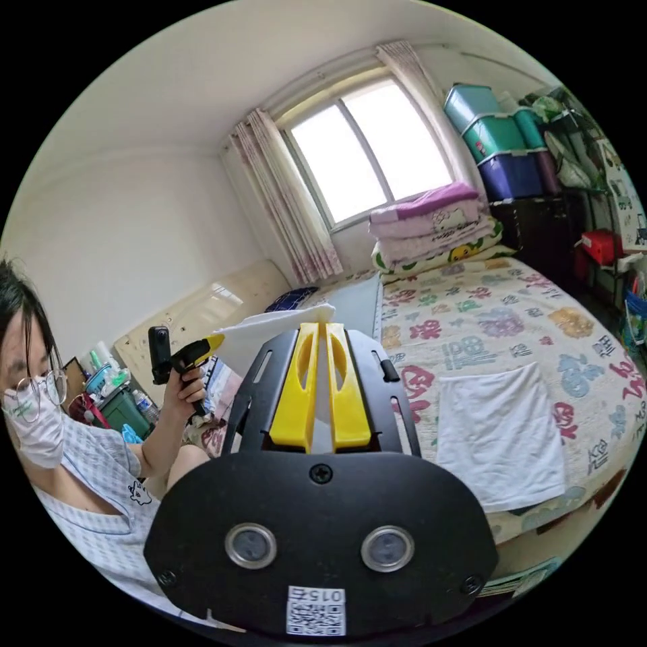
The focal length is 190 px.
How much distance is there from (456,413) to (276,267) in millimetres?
3626

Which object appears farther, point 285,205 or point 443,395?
point 285,205

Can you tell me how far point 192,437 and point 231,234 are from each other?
10.226ft

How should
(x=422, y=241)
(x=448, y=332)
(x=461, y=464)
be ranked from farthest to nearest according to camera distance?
(x=422, y=241), (x=448, y=332), (x=461, y=464)

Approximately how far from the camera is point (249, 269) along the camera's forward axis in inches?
120.57

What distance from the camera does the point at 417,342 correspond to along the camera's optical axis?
101.0 cm

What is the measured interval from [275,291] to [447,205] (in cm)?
296.7

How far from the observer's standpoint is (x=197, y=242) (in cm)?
231.9

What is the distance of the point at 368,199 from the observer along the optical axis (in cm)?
262.8

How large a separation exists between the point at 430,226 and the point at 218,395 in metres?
2.25

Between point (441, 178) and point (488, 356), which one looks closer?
point (488, 356)

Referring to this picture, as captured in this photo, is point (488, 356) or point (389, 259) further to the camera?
point (389, 259)

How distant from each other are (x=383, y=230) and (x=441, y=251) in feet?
2.04

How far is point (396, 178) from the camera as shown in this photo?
225.0cm

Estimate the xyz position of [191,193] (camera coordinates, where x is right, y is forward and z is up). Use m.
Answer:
(-2.250, 2.182, 2.315)

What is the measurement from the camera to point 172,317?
1.94 meters

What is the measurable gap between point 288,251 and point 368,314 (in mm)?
2274

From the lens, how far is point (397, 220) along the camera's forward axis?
1.58 metres

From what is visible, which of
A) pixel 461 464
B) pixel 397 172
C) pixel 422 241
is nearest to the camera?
pixel 461 464

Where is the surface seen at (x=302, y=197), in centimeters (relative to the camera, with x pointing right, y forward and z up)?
(-37.5, 259.3, 217.4)

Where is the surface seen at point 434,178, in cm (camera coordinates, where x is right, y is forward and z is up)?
(162.1, 199.5, 228.4)

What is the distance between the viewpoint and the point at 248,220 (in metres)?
3.15

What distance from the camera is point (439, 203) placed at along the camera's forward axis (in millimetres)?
1319
